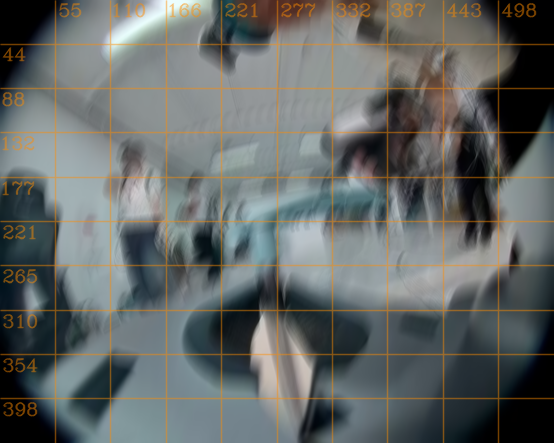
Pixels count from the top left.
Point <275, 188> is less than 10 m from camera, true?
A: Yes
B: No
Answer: A
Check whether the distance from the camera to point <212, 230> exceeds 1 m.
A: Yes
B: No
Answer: A
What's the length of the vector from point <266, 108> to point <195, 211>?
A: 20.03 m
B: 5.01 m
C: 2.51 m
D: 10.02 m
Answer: C
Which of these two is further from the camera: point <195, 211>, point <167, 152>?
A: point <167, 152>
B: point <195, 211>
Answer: A
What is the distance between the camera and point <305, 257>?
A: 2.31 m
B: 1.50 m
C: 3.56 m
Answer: A
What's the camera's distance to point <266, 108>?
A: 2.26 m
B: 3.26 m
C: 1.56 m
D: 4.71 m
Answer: A
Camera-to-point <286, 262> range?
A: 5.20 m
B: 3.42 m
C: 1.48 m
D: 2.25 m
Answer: D
